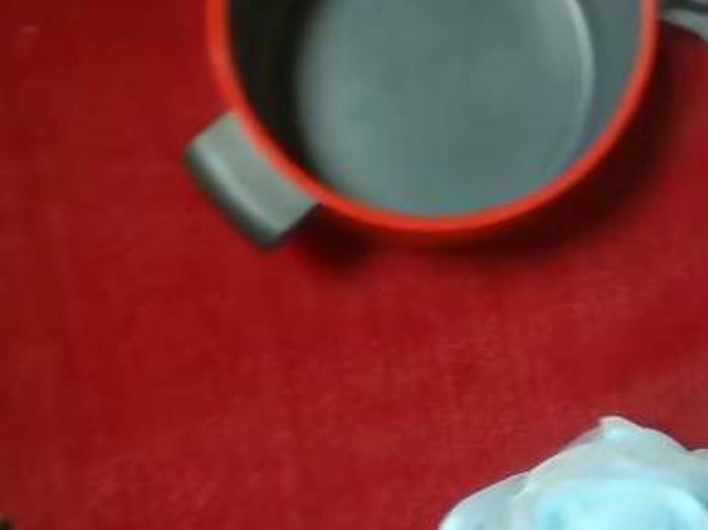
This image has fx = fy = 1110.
What's the 3D distance pixel (408, 191) to pixel (474, 373)? ~75 millimetres.
Given 300 millimetres, is pixel (560, 4) nearer the camera than that? No.
Camera distance of pixel (560, 217)? ~435 millimetres.
